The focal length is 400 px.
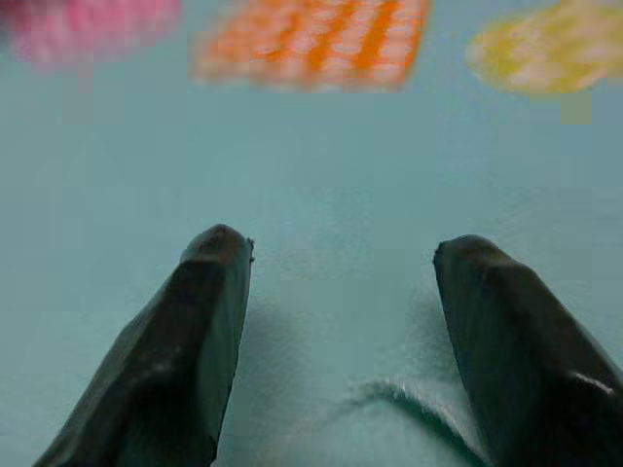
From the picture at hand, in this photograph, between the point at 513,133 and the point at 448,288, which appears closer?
the point at 448,288

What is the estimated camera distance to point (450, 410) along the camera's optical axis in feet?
0.314

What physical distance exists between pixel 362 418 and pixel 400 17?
23.1 cm

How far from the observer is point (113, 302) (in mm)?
130

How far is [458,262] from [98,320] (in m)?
0.109

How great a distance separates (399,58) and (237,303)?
173 millimetres

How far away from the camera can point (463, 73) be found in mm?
194

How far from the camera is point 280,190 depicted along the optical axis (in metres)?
0.154

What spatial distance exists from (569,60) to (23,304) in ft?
0.830

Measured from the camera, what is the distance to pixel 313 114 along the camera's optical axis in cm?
18.5

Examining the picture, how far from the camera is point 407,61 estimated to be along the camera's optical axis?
0.206m

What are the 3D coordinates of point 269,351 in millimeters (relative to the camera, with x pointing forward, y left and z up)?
(112, 12, -34)

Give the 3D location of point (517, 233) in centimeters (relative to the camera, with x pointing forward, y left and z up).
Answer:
(12.9, -6.6, -0.1)

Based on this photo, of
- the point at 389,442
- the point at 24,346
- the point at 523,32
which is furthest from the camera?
the point at 523,32

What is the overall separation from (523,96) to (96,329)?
193mm

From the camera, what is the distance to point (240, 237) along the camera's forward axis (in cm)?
10.0

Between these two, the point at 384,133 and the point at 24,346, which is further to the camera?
the point at 384,133

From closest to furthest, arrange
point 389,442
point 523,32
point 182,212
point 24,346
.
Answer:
point 389,442 → point 24,346 → point 182,212 → point 523,32

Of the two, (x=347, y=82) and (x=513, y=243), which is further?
(x=347, y=82)

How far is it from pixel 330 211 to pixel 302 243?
0.057ft

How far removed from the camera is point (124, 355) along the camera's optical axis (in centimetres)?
6.1

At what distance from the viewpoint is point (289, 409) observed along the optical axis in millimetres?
102

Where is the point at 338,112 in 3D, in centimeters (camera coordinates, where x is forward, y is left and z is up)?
(18.4, -1.2, 5.5)
